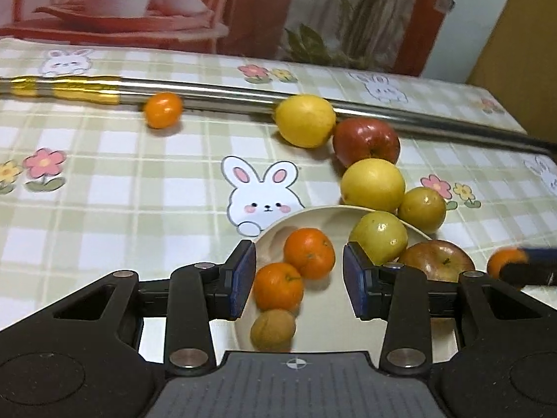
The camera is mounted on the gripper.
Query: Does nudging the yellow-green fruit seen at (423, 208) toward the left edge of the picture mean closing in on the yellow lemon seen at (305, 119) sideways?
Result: yes
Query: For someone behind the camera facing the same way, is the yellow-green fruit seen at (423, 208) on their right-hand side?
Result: yes
